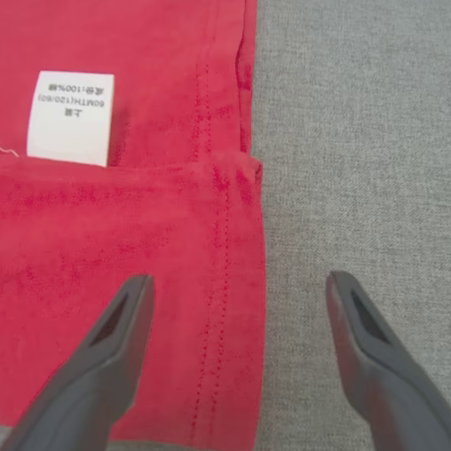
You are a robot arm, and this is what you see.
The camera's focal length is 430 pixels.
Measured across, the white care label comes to 3 cm.
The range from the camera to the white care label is 16 cm.
